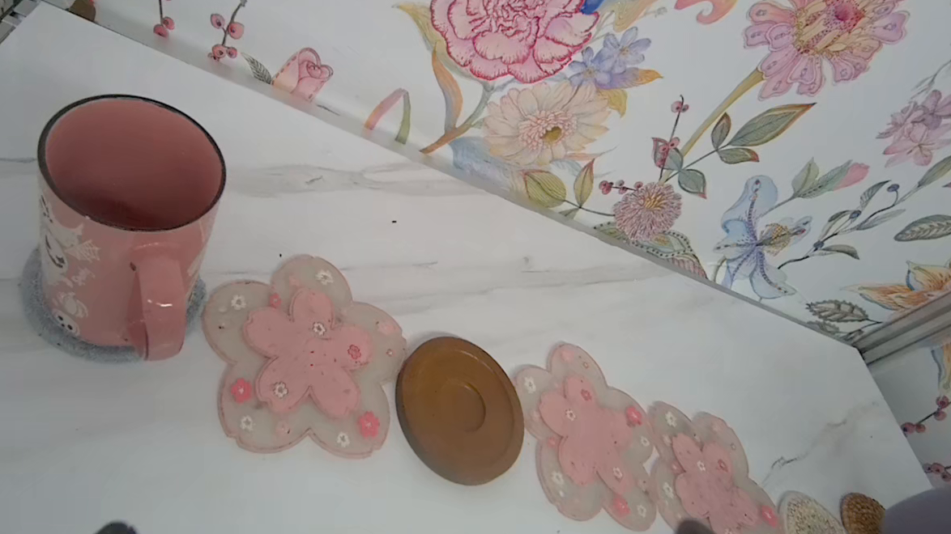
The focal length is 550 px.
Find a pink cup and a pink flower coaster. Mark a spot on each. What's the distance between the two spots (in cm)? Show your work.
Pink cup: pixel (134, 172), depth ≈ 32.3 cm
Pink flower coaster: pixel (312, 348), depth ≈ 40.4 cm
Gap across the image ≈ 14.4 cm
Depth gap = 40.4 - 32.3 = 8.1 cm
Total distance = √(gap across the image² + depth gap²) = √(14.4² + 8.1²) = 16.5 cm
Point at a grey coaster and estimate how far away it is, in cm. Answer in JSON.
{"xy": [58, 341], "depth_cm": 33.2}
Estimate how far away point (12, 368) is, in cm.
31.3
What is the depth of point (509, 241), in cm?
58.5
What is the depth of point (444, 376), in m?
0.435
